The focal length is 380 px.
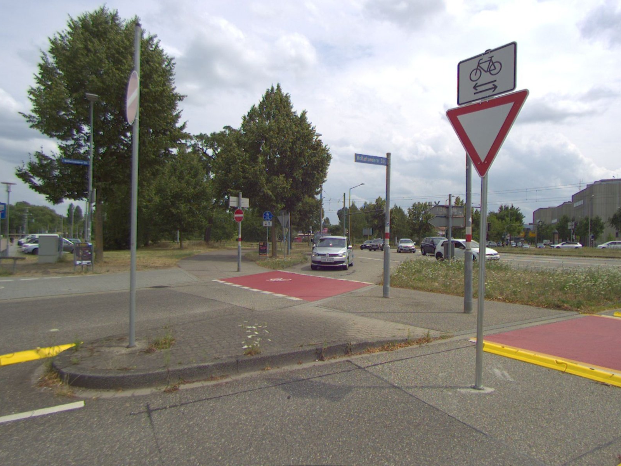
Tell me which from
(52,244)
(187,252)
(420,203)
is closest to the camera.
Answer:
(52,244)

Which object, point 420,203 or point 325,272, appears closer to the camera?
point 325,272

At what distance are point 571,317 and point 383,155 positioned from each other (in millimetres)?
5356

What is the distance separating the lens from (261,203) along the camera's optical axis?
1194 inches

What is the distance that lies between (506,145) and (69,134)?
60.8 feet

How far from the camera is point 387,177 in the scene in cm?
987

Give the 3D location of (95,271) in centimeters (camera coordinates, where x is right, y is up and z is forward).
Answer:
(-833, -142, 1494)

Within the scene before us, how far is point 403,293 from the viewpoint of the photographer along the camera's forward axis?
10.0 metres

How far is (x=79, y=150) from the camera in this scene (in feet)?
57.3

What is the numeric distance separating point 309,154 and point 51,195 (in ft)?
49.2

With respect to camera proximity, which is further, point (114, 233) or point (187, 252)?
point (114, 233)

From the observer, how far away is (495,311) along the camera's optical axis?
748 cm

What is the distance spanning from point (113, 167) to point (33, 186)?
346cm

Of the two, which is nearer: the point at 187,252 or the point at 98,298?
the point at 98,298

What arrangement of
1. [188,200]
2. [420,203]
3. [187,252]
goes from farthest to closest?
[420,203], [188,200], [187,252]

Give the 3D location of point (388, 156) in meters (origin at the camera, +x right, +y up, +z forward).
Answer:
(2.02, 1.89, 9.87)

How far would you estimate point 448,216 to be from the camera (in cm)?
1838

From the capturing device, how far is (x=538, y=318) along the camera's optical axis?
22.7 feet

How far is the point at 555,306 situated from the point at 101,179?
1812 cm

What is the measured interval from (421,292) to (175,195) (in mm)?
30377

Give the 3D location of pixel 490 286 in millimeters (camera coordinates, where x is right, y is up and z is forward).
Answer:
(4844, -1373, 10189)

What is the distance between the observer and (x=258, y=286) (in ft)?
37.0

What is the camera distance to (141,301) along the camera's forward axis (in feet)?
27.3
